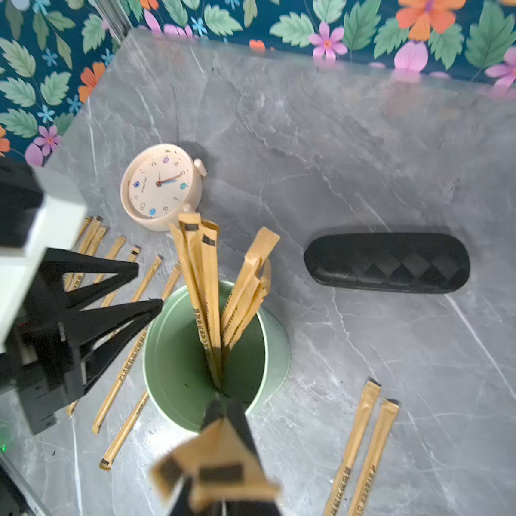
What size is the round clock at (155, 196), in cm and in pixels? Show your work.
Physical size: about 12.4 cm
Opposite edges: (140, 223), (184, 150)
Size in the image = sqrt((184 - 140)^2 + (223 - 150)^2) = 85 px
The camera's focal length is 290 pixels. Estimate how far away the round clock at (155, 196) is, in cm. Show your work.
Distance from the camera = focal length * physical size / size in the image = 290 * 12.4 / 85 = 42.3 cm
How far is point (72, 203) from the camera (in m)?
0.137
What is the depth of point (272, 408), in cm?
33.4
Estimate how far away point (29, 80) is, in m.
0.577
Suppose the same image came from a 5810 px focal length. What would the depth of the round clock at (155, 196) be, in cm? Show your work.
Distance from the camera = focal length * physical size / size in the image = 5810 * 12.4 / 85 = 847.6 cm
